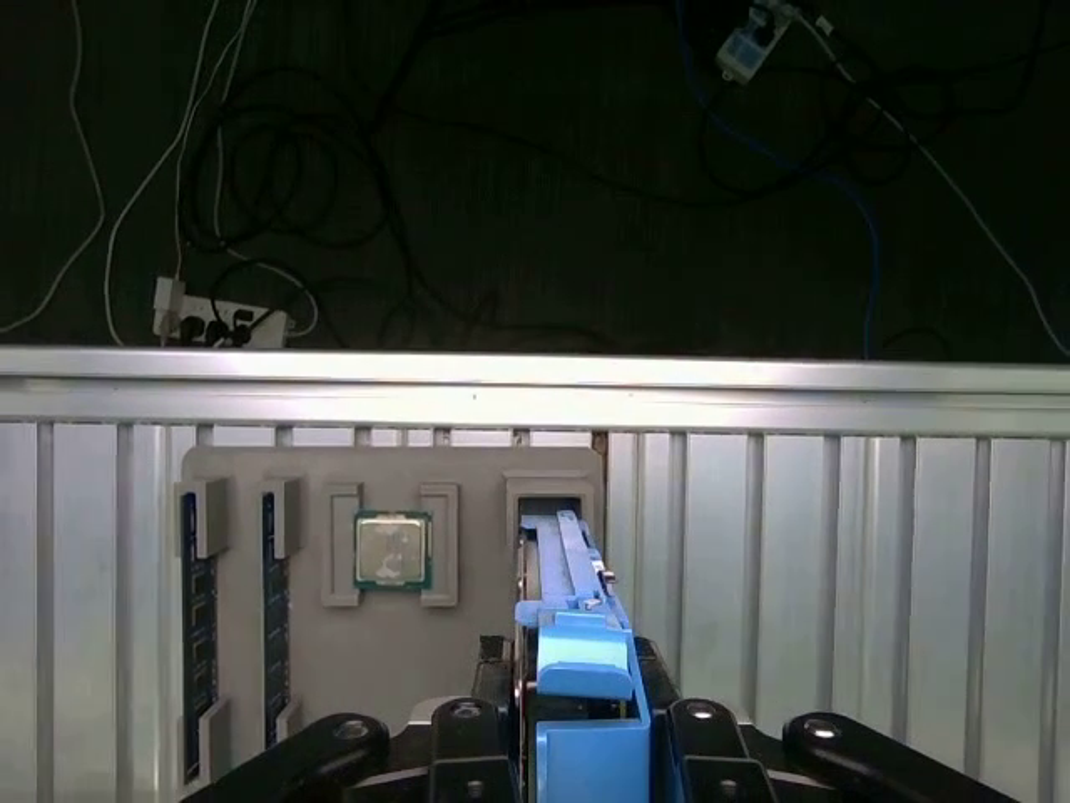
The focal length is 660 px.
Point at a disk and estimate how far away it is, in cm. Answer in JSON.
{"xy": [569, 569], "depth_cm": 18.5}
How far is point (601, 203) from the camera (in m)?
1.158
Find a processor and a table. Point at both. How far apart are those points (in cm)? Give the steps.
Processor: at (393, 552), depth ≈ 31.3 cm
Table: at (836, 569), depth ≈ 33.9 cm
Offset in the image plane ≈ 22.3 cm
Depth offset = 33.9 − 31.3 = 2.6 cm
Distance = √(offset in the image plane² + depth offset²) = √(22.3² + 2.6²) = 22.5 cm
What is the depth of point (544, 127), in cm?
115.0
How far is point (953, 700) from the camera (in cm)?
34.2
